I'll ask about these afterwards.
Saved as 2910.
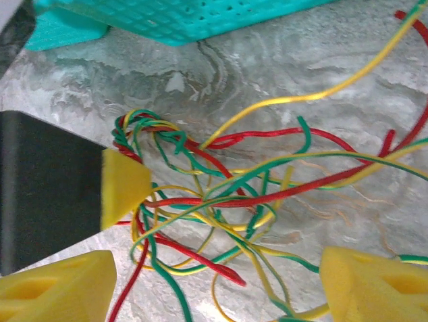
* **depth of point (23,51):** 45.1 cm
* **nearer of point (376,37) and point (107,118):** point (376,37)
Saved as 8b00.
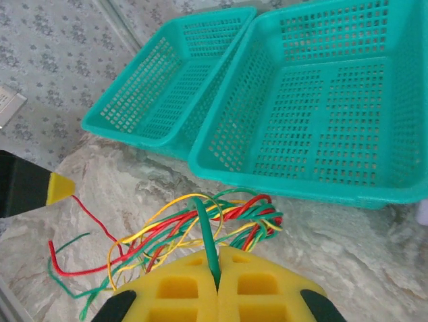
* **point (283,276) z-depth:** 7.0 cm
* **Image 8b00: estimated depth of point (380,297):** 27.0 cm
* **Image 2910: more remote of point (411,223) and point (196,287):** point (196,287)
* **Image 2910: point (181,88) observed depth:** 21.6 cm
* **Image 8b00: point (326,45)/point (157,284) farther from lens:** point (326,45)
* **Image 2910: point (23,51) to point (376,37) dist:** 53.3 cm
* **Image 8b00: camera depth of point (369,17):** 41.5 cm
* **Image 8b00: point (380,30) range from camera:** 41.9 cm
